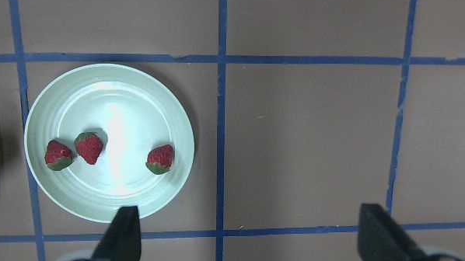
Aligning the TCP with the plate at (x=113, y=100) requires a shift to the left.
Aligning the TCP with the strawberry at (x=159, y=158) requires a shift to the left.
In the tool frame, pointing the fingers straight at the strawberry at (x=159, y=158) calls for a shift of 3.6 inches to the left and 2.3 inches down.
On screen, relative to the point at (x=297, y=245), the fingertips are higher.
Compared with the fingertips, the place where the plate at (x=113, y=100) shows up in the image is higher.
